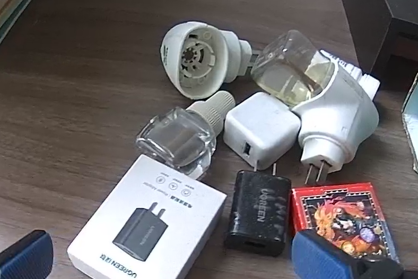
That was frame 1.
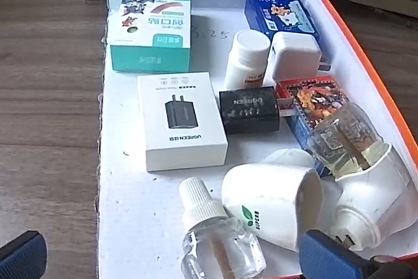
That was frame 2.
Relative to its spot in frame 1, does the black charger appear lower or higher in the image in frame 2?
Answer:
higher
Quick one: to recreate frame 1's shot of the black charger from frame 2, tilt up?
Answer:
yes
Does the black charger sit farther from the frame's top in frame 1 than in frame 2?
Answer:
yes
